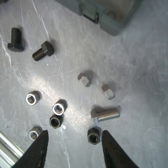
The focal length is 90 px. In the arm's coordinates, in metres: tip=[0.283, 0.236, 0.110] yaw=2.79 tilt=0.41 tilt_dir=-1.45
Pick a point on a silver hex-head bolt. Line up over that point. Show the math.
Silver hex-head bolt: at (105, 115)
Where the gripper would land: (83, 102)
Error right in the picture ≈ 0.041 m
Error up in the picture ≈ -0.016 m
Picture right, in the arm's axes = (cos(yaw), sin(yaw)) = (cos(2.79), sin(2.79)) = (-0.939, 0.344)
Picture up, in the arm's axes = (-sin(yaw), cos(yaw)) = (-0.344, -0.939)
Move = error right × picture right + error up × picture up = 0.041 × (-0.939, 0.344) + (-0.016) × (-0.344, -0.939) = (-0.033, 0.029) m
New position = tip + move = (0.283, 0.236) + (-0.033, 0.029) = (0.250, 0.265) m
Length of the move = √((-0.033)² + 0.029²) = 0.044 m
Lined up before moving (within 0.02 m)? 0.044 ≥ 0.02, so no
